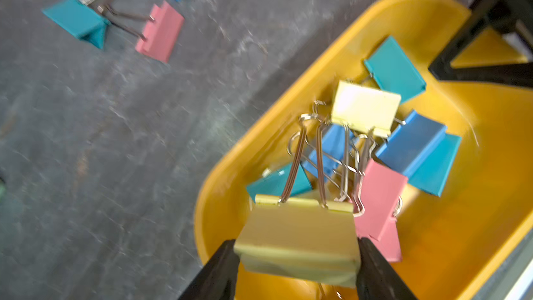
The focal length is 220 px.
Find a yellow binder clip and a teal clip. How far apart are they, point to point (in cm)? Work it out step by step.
Yellow binder clip: pixel (297, 237), depth ≈ 9.1 cm
Teal clip: pixel (69, 12), depth ≈ 22.4 cm
Offset in the image plane ≈ 28.3 cm
Depth offset = 22.4 - 9.1 = 13.3 cm
Total distance = √(offset in the image plane² + depth offset²) = √(28.3² + 13.3²) = 31.3 cm
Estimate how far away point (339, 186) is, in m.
0.192
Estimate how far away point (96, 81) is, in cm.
23.4
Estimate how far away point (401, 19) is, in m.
0.172
